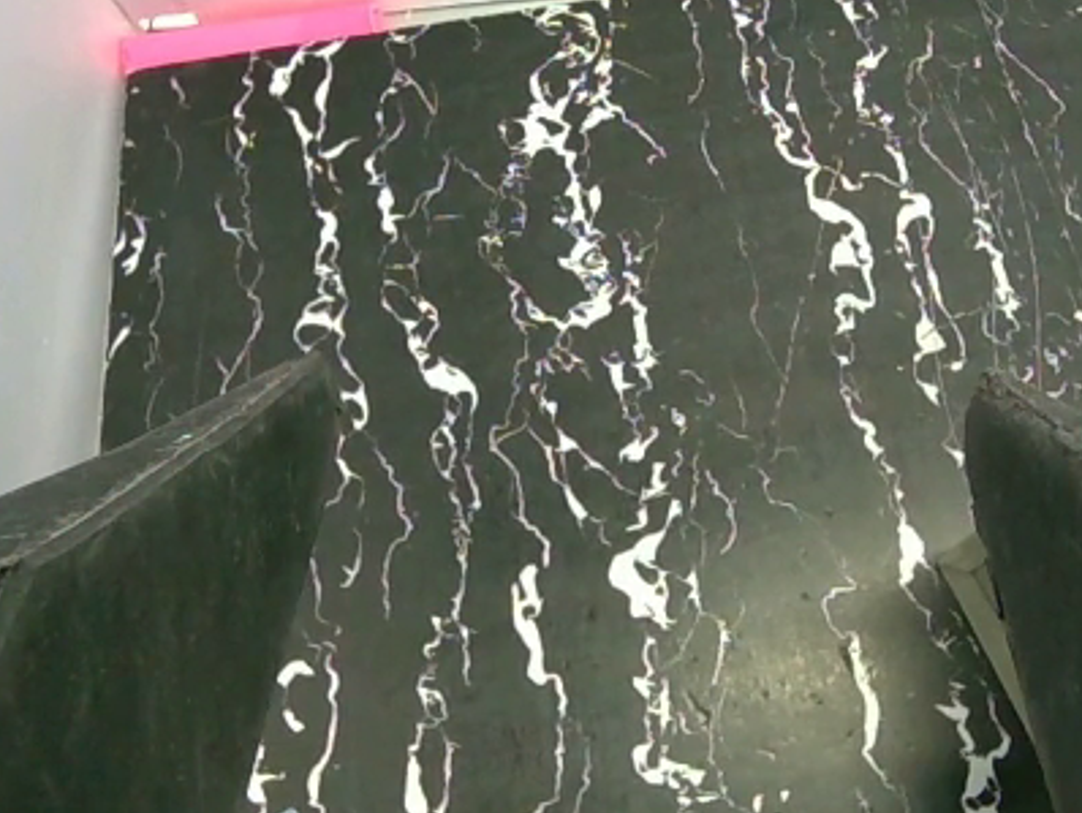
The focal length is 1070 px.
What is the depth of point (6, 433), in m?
0.488
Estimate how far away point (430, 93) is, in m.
0.625
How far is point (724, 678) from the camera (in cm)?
47.1
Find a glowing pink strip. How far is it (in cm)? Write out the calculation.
Pixel: (256, 28)
Edge pixels: (121, 55), (378, 13)
Span in pixels = sqrt((378 - 121)**2 + (55 - 13)**2) = 260 px
Actual span ~ 15.8 cm
Distance from the camera = focal length * actual span / span in pixels = 1070 * 15.8 / 260 = 65.0 cm
